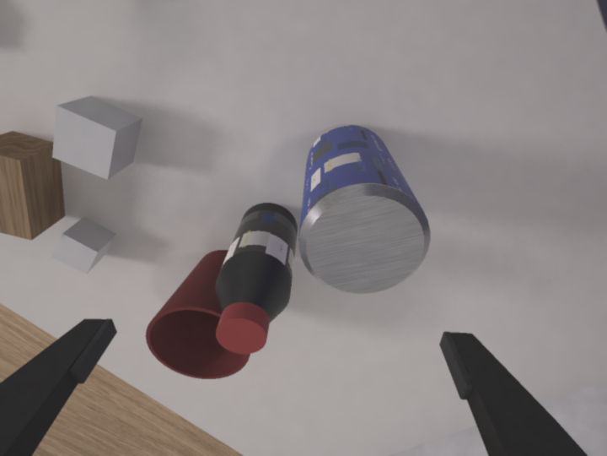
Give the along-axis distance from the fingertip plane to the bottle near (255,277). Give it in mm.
Looks like 86mm.
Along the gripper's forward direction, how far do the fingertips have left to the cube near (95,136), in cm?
14.5cm in the pointing direction.
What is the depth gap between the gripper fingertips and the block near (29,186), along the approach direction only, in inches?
The block near (29,186): 5.8in.
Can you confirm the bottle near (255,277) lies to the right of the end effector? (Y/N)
N
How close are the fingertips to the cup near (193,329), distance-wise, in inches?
About 8.5in.
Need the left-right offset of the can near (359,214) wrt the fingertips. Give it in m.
Around 0.033m right.
